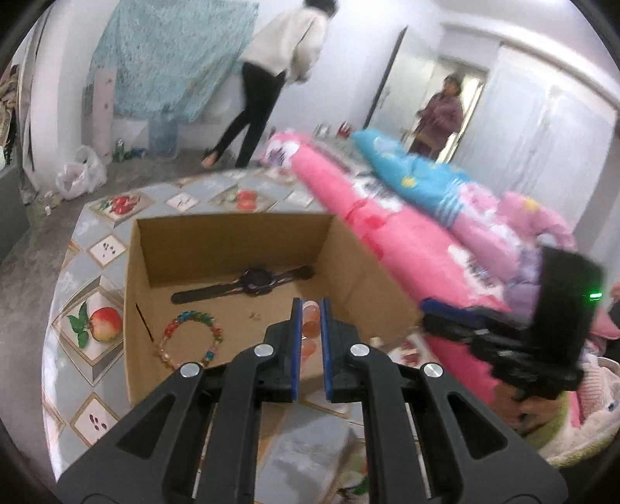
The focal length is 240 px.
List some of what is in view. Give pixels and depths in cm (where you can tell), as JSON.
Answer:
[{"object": "pink bead bracelet", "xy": [310, 328]}, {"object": "blue pillow", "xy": [410, 174], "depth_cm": 78.7}, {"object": "open cardboard box", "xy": [232, 236], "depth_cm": 32.1}, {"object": "black watch", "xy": [255, 280], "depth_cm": 35.4}, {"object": "tablecloth", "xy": [101, 321]}, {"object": "colourful bead bracelet", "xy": [192, 335]}]

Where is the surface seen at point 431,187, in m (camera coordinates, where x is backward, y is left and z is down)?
(-0.742, -0.417, -0.207)

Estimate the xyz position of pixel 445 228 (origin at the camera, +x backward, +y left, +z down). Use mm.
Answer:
(-708, -449, -61)

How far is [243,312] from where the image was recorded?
1.051 feet

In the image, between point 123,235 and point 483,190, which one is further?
point 483,190

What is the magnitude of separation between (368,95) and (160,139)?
2144 mm

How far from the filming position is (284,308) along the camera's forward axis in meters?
0.349

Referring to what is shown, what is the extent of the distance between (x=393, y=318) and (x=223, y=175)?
0.560 meters

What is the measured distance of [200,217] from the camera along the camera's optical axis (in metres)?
0.281

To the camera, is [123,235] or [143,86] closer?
[123,235]

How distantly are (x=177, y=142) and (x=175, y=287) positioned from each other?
6.418 ft

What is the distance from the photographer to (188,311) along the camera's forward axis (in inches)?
11.42

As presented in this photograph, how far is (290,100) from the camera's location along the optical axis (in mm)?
1897

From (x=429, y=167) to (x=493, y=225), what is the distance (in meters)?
0.538

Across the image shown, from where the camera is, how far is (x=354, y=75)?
195.5 centimetres

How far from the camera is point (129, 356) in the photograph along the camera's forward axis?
5.12 inches

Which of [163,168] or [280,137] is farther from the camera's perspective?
[163,168]

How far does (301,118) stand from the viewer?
206.9 cm
